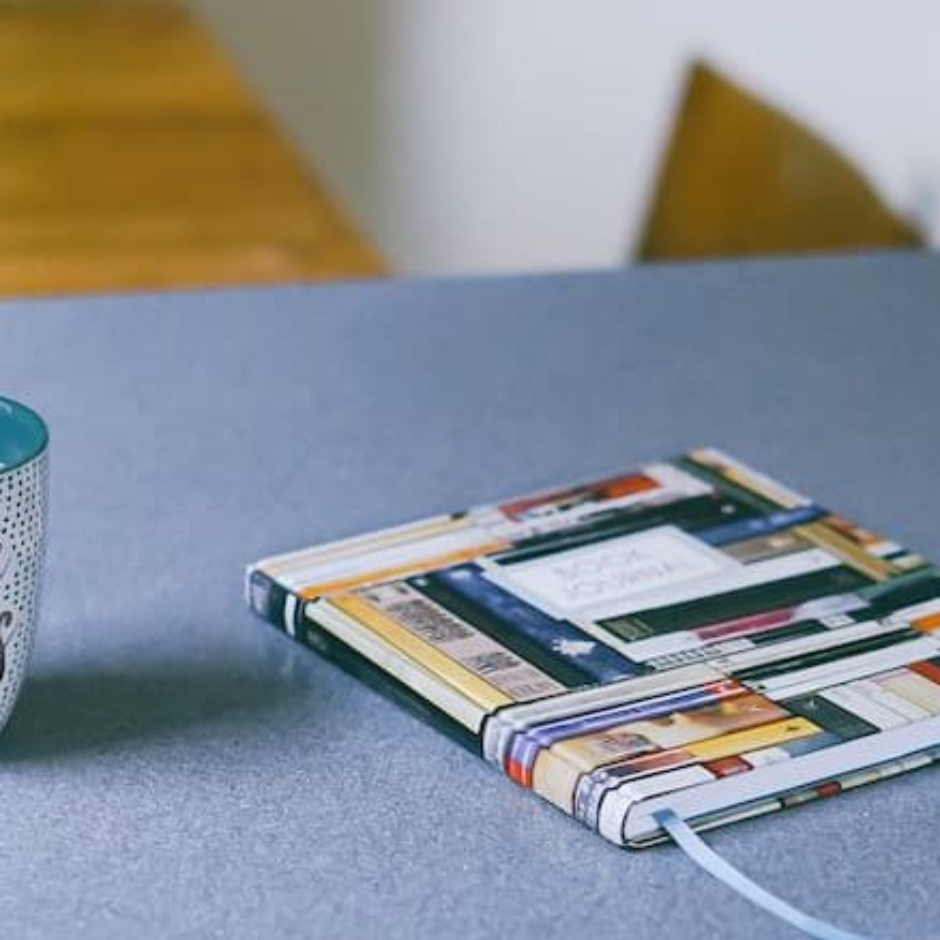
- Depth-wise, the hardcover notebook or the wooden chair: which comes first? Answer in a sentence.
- The hardcover notebook is closest.
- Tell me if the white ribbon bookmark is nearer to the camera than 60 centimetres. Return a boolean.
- False
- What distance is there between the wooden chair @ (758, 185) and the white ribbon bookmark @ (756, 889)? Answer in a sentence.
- It's about 140.1 centimetres.
